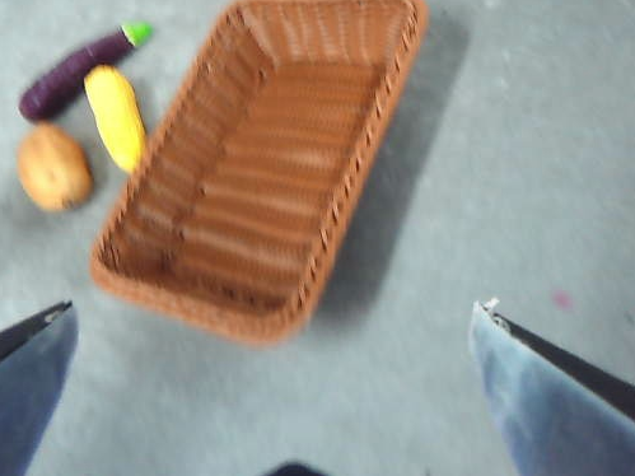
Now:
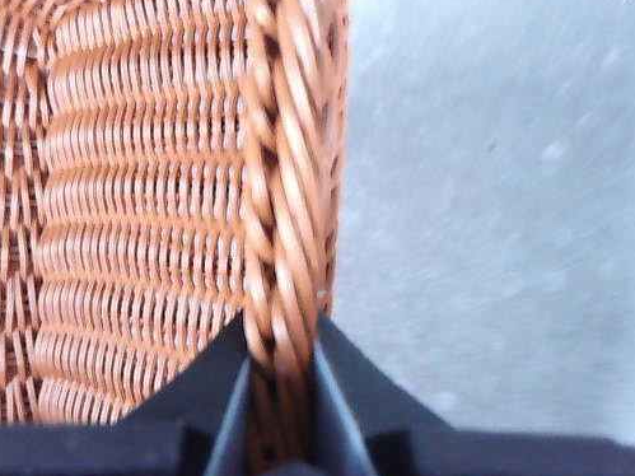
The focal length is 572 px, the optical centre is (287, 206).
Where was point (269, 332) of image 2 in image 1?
moved
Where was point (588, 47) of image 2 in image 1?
out of view
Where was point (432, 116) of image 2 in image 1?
hidden
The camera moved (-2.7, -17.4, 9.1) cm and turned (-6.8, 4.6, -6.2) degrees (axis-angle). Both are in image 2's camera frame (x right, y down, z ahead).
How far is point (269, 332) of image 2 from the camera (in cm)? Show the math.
In image 1: it moved, so can't triangulate
Estimated depth: about 10.7 cm
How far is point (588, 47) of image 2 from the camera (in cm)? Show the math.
In image 1: out of view, so can't triangulate
Estimated depth: about 41.2 cm
